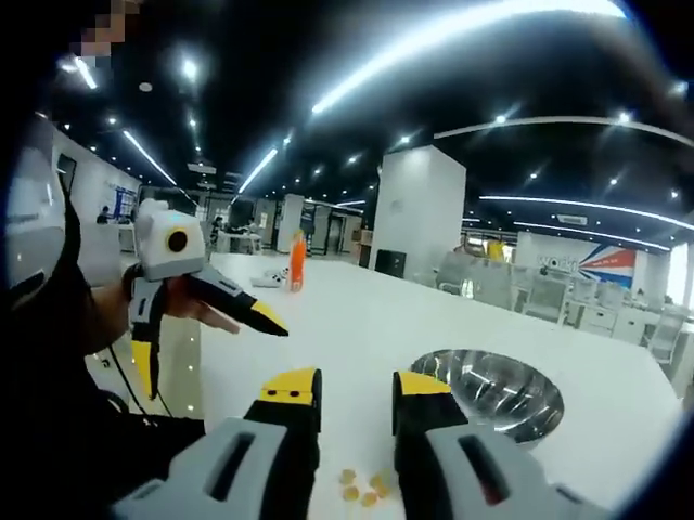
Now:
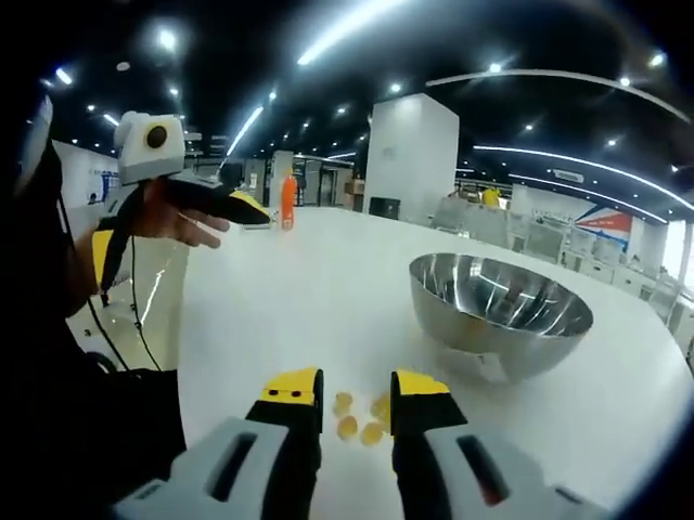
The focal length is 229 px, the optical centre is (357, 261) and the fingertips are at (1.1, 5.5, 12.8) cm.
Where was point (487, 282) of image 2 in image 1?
[477, 377]
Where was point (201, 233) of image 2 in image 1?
[221, 319]
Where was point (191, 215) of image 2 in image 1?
[212, 307]
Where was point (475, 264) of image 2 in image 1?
[467, 362]
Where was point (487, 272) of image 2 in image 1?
[477, 368]
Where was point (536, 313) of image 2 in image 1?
[517, 404]
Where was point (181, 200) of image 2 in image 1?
[203, 298]
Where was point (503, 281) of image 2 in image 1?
[491, 376]
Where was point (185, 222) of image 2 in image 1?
[207, 311]
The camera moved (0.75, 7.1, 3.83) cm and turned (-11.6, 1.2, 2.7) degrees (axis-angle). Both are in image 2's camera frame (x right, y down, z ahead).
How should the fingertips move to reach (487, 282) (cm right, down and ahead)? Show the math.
In image 1: (477, 377)
Lens distortion: too large to triangulate
Depth ≈ 25.2 cm
Right of the camera ≈ 16.2 cm
Down from the camera ≈ 2.6 cm
Offset = (right, down, depth) - fingertips = (16.2, 2.6, 25.2) - (1.1, 5.5, 12.8) = (15.1, -2.9, 12.4) cm
Between the fingers? no
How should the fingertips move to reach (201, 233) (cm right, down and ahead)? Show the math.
In image 1: (221, 319)
Lens distortion: too large to triangulate
Depth ≈ 24.2 cm
Right of the camera ≈ -19.9 cm
Down from the camera ≈ -3.6 cm
Offset = (right, down, depth) - fingertips = (-19.9, -3.6, 24.2) - (1.1, 5.5, 12.8) = (-21.0, -9.1, 11.4) cm
Between the fingers? no
